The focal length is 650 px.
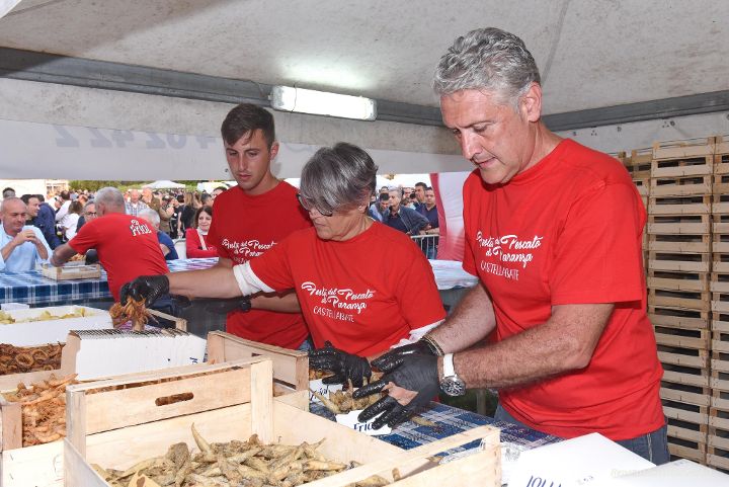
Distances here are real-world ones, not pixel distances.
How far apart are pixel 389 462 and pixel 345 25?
3.27 meters

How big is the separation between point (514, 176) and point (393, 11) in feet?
6.71

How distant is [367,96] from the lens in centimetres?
530

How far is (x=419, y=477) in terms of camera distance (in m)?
1.34

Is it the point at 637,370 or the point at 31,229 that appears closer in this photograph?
the point at 637,370

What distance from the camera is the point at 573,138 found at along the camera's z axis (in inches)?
227

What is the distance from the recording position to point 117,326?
11.4 feet

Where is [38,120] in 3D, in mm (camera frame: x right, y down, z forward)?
(-2058, -775, 4090)

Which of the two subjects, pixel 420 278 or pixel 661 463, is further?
pixel 420 278

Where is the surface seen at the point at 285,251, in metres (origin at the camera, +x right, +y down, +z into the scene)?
(-0.40, 0.04, 3.24)

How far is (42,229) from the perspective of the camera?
490 inches

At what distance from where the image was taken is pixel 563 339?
1960mm

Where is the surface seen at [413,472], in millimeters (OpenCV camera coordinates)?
(107, 501, 1416)

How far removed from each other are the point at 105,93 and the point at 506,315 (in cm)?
316

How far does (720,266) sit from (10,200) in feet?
25.5

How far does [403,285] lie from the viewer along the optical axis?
2951 mm

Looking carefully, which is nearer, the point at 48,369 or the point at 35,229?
the point at 48,369

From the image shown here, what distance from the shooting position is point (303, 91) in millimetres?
4906

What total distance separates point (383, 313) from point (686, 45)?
2804 mm

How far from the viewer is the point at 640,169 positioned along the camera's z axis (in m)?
5.82

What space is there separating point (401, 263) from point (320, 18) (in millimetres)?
1808

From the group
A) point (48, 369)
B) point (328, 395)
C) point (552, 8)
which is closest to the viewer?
point (328, 395)

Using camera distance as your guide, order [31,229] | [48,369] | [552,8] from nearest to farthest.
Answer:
[48,369] → [552,8] → [31,229]
